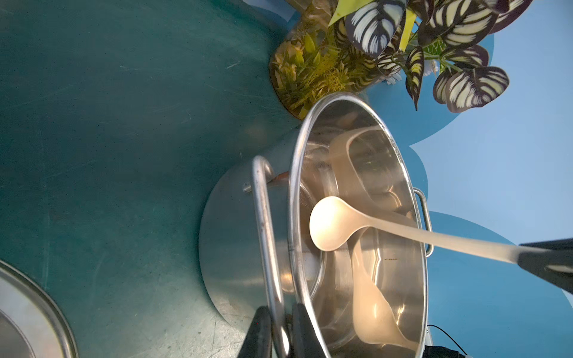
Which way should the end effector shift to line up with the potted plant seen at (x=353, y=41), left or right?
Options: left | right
right

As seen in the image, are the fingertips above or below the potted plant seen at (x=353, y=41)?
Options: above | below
below

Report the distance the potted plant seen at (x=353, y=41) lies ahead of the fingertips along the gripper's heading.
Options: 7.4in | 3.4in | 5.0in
7.4in

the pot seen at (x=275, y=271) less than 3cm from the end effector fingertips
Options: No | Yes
Yes

